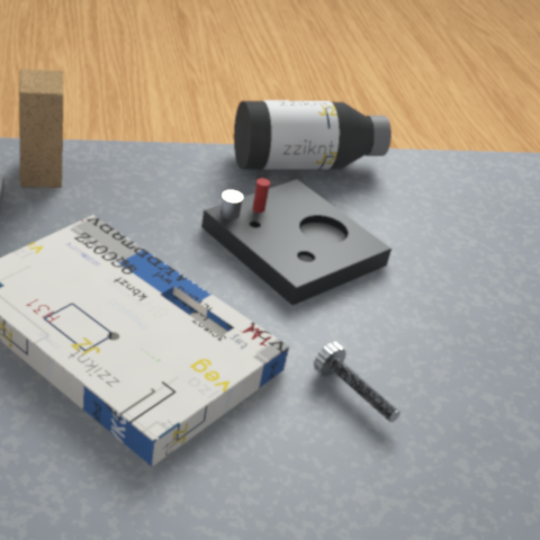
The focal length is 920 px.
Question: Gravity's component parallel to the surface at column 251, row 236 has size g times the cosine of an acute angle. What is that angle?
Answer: Roughly 90 degrees

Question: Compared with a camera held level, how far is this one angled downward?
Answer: Roughly 37 degrees

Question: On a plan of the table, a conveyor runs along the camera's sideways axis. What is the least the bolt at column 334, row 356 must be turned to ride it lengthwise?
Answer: Roughly 50 degrees

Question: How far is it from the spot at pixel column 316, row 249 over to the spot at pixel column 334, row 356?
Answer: Roughly 10 cm

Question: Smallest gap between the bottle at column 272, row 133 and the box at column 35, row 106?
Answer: Roughly 13 cm

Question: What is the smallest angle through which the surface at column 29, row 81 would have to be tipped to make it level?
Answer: Roughly 0 degrees

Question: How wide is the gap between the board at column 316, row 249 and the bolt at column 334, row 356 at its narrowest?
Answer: Roughly 5 cm

